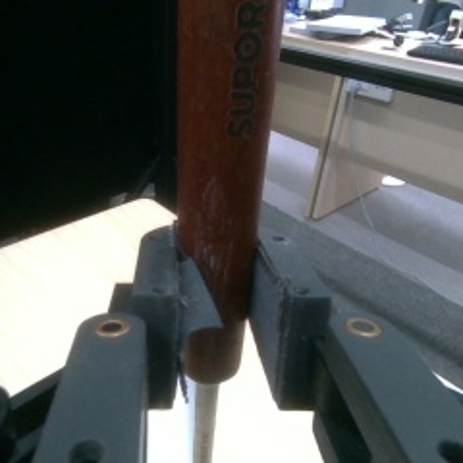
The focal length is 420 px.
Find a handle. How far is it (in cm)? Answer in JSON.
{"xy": [224, 145], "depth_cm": 7.9}
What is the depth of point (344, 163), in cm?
179.0
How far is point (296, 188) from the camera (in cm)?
212.3
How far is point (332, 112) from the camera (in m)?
1.60
